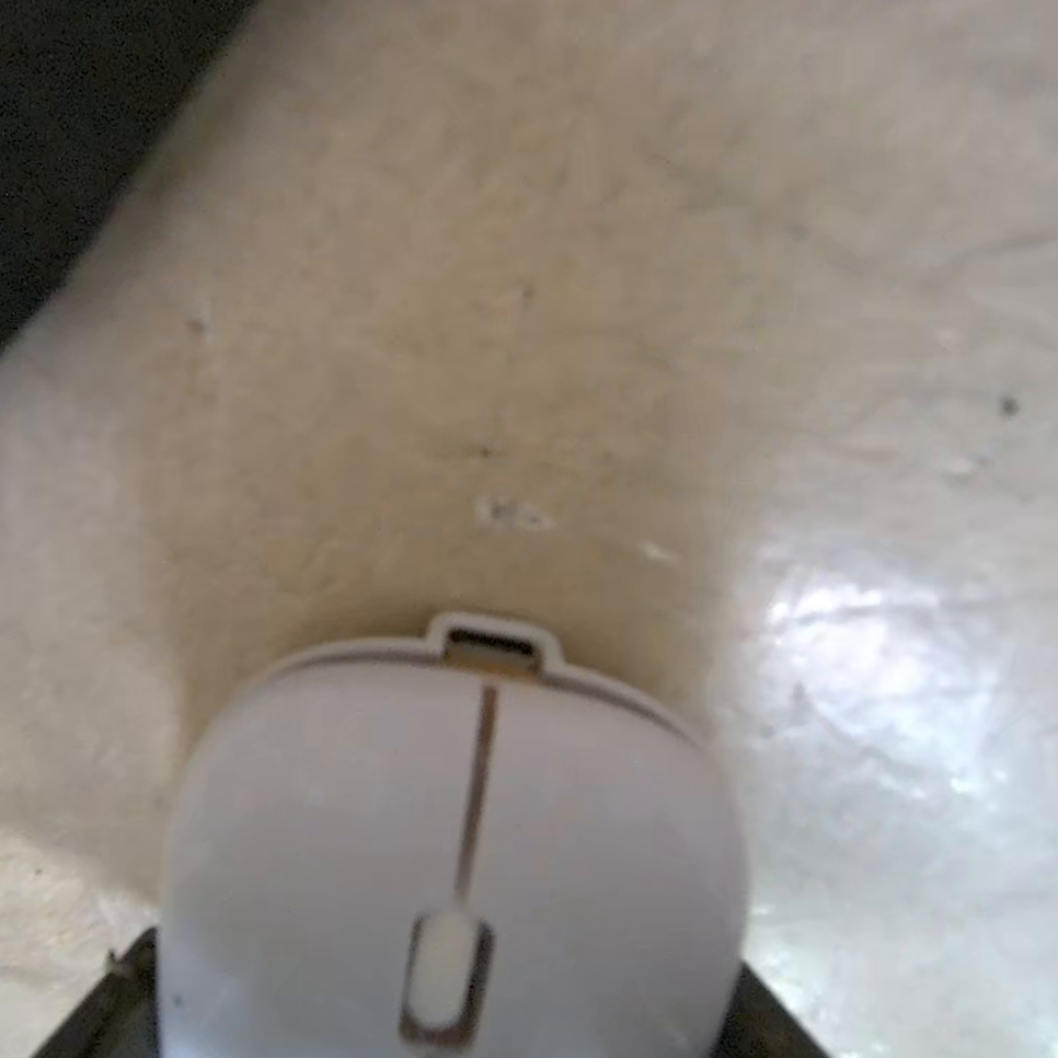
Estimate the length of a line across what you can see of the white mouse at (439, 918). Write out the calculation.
Physical span ≈ 5.6 cm
Edges: (161, 918), (740, 918)
Span in the image = 740 - 161 = 579 px
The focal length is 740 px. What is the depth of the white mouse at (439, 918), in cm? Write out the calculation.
Depth = focal length · physical span / span in the image = 740 · 5.6 / 579 = 7.2 cm
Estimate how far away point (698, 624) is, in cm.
7.2
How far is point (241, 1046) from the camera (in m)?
0.07
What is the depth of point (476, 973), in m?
0.07
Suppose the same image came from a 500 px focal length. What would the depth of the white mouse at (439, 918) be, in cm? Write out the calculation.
Depth = focal length · physical span / span in the image = 500 · 5.6 / 579 = 4.8 cm
